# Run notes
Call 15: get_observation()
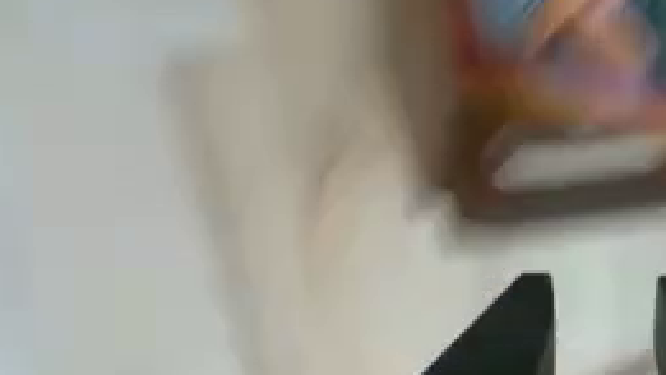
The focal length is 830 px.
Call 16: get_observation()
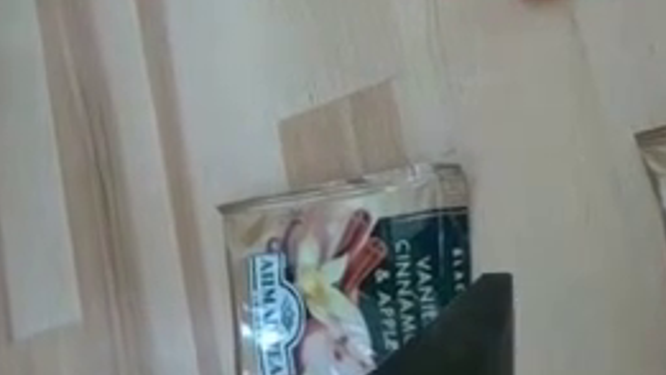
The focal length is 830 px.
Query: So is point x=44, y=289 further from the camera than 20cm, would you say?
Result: Yep.
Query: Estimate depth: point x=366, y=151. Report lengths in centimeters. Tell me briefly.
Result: 21.8cm, roughly.
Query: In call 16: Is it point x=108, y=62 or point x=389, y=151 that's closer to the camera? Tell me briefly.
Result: Point x=389, y=151, it seems.
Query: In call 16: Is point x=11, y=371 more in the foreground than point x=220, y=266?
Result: Nope.
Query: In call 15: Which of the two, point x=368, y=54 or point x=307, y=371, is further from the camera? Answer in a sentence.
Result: Point x=307, y=371 is more distant.
